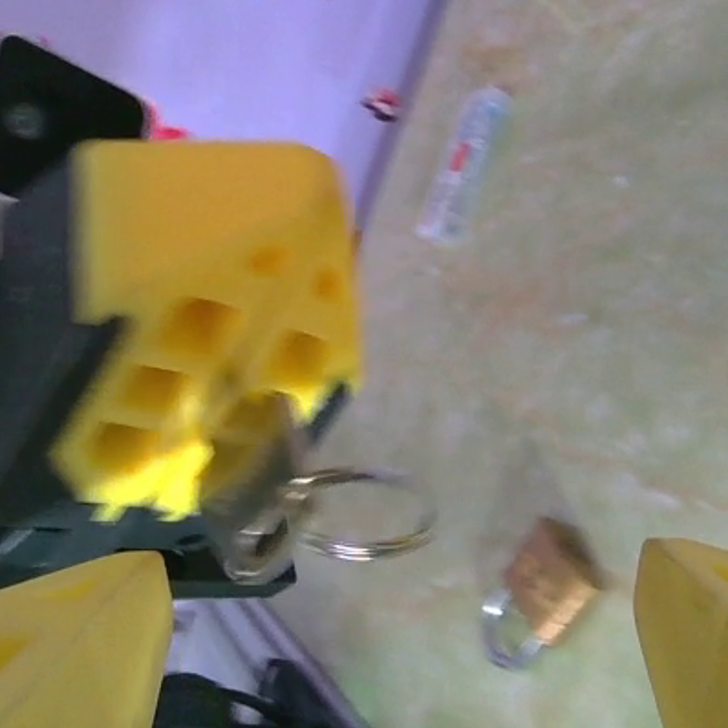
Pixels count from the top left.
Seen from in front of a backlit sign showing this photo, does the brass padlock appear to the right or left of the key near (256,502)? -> right
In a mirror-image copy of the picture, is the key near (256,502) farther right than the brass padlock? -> yes
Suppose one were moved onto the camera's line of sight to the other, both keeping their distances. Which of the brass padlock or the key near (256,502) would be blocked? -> the brass padlock
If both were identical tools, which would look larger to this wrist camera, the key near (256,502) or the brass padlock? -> the key
